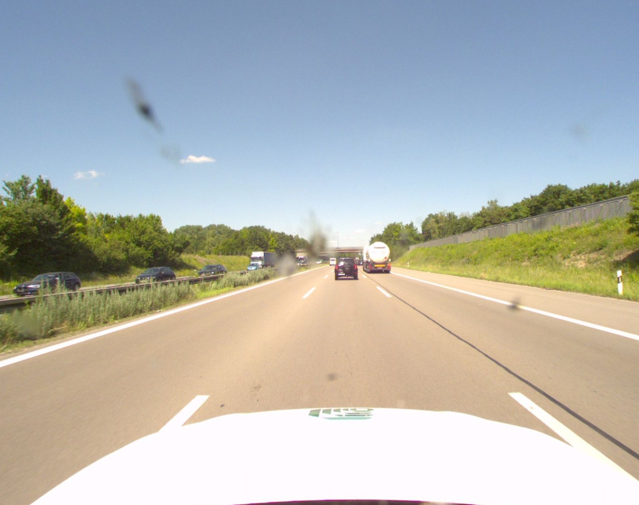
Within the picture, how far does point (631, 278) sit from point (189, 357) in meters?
20.5

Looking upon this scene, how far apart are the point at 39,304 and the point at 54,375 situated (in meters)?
4.09

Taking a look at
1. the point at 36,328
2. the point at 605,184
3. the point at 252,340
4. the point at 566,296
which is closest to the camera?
the point at 252,340

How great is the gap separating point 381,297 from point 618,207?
21.5 metres

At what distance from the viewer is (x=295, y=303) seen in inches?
568

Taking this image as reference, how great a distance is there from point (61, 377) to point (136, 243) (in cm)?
6227

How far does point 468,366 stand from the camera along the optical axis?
551 cm

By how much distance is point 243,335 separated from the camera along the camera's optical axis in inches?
328

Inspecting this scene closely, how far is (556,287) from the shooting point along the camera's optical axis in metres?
18.9

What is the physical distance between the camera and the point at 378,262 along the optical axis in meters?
42.0

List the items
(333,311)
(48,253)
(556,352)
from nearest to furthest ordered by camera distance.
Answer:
(556,352)
(333,311)
(48,253)

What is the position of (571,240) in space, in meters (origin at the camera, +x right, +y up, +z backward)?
(18.62, 0.83, -28.59)

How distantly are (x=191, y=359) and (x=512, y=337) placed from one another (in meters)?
5.76

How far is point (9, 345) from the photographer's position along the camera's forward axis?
767cm

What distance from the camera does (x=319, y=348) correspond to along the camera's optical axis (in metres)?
6.91

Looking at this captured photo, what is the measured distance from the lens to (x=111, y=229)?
6992 centimetres

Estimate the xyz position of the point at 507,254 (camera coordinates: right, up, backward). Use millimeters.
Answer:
(18290, -229, -37904)

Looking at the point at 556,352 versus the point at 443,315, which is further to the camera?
the point at 443,315

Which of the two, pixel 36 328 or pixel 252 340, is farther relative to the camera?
pixel 36 328

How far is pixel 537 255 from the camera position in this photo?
104 ft

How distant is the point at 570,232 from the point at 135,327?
31914mm

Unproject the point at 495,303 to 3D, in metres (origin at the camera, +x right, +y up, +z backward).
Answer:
(5.96, -1.69, -13.18)

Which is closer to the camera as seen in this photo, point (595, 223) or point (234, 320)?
point (234, 320)
